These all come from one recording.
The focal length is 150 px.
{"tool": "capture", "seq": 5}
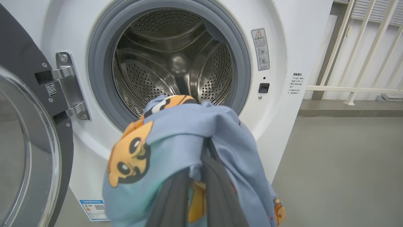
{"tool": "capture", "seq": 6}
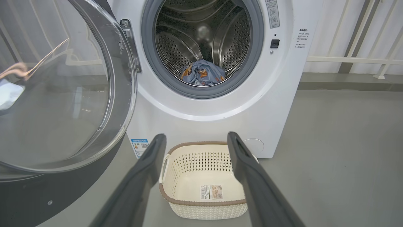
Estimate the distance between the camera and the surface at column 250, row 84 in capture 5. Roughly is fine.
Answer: ~34 centimeters
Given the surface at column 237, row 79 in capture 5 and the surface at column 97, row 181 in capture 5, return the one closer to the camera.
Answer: the surface at column 237, row 79 in capture 5
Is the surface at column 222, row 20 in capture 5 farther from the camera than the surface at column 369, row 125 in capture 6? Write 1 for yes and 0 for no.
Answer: 0
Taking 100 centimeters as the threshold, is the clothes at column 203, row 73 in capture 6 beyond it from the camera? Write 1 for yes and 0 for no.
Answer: 0
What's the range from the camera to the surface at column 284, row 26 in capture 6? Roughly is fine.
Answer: ~39 centimeters
